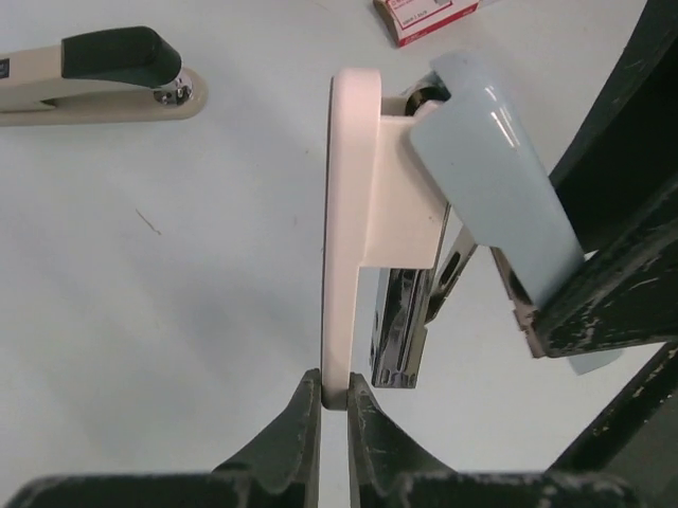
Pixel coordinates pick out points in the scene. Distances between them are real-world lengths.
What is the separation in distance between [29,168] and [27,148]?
1.4cm

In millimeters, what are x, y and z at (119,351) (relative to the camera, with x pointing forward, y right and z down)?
(285, -155, 66)

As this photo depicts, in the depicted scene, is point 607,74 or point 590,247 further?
point 607,74

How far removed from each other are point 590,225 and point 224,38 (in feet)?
0.85

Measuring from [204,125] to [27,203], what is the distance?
133 millimetres

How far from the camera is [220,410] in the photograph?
0.29 m

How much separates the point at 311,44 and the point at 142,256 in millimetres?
185

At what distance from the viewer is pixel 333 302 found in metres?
0.11

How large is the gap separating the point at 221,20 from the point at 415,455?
0.30m

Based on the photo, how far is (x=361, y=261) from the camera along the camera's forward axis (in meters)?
0.11

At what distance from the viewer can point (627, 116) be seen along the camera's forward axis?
10.7 centimetres

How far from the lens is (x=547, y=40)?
0.924 feet

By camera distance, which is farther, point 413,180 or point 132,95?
point 132,95

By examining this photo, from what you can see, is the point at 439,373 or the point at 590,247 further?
the point at 439,373

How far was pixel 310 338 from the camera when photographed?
0.29m

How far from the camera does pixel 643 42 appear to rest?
0.10 m

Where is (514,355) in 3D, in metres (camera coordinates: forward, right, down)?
(0.292, 0.122, 0.069)

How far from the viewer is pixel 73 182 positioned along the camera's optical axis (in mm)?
280

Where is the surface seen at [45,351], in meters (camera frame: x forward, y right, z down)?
(0.284, -0.207, 0.066)

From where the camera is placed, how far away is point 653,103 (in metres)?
0.10

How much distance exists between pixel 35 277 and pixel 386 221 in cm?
28.7
